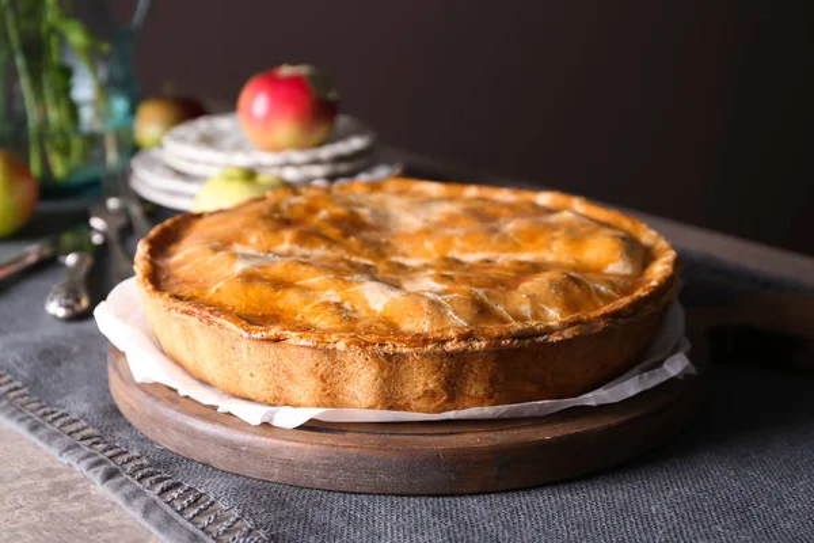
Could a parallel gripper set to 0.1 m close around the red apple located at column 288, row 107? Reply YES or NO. YES.
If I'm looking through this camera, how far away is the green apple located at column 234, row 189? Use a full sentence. The green apple located at column 234, row 189 lies at roughly 103.5 cm from the camera.
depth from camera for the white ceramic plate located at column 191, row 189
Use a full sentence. Along the camera's viewing axis, the white ceramic plate located at column 191, row 189 is 107.5 cm out.
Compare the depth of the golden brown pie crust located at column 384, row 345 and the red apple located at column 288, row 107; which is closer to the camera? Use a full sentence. Between the red apple located at column 288, row 107 and the golden brown pie crust located at column 384, row 345, the nearer to the camera turns out to be the golden brown pie crust.
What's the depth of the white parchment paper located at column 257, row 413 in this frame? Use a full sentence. The white parchment paper located at column 257, row 413 is at a depth of 78.6 cm.
